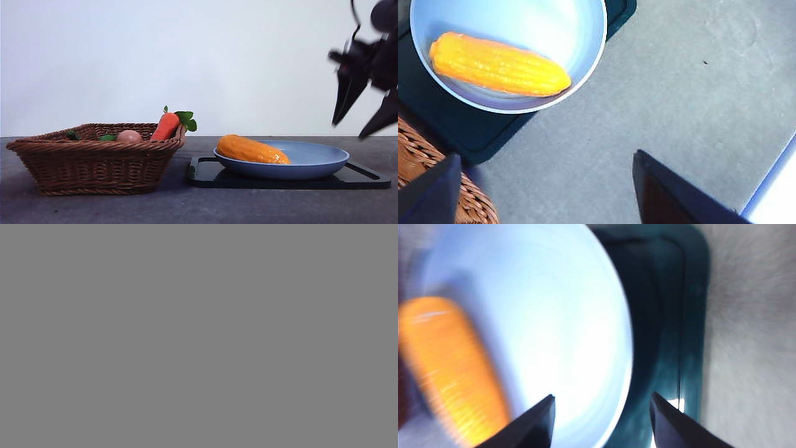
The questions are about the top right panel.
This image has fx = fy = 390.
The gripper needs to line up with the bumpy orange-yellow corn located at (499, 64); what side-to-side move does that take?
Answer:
For the bumpy orange-yellow corn located at (499, 64): 4.9 cm left.
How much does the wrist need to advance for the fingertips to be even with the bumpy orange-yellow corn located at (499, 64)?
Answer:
25.5 cm forward.
